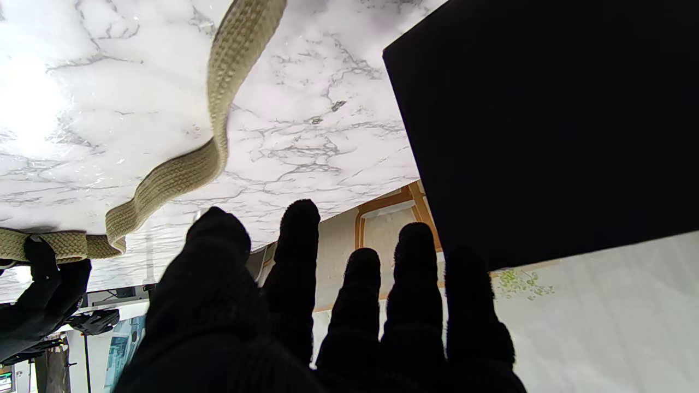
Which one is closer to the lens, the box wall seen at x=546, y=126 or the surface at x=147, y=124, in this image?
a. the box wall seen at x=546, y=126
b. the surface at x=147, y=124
a.

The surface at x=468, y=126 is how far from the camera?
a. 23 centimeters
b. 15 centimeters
b.

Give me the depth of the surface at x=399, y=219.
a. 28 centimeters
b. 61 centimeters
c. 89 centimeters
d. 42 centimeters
b.

